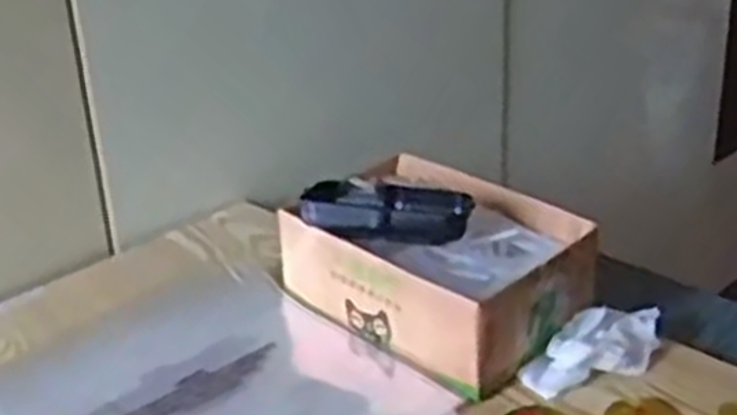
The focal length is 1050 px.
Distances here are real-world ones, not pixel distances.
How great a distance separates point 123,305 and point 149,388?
0.385ft

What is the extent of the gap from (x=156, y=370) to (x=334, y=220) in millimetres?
144

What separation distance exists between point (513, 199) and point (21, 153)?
0.355 metres

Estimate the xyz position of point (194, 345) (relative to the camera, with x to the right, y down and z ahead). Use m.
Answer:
(-0.110, 0.088, 0.682)

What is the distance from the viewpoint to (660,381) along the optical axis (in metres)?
0.648

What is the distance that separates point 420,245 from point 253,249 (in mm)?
189

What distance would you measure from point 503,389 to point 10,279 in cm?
37.8

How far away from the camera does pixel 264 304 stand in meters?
0.716

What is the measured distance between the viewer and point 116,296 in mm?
762

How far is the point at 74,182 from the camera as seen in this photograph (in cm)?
81.0

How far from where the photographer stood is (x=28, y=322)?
0.734 meters

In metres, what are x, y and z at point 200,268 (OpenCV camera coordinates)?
(-0.122, 0.045, 0.781)

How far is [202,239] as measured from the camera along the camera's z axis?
33.40 inches

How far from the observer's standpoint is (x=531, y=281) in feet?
2.110

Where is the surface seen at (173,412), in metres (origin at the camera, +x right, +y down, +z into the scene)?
(-0.113, 0.120, 0.629)

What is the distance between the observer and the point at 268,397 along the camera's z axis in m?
0.652

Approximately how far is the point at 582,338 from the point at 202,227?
0.342m

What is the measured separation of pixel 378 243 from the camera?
2.212 ft
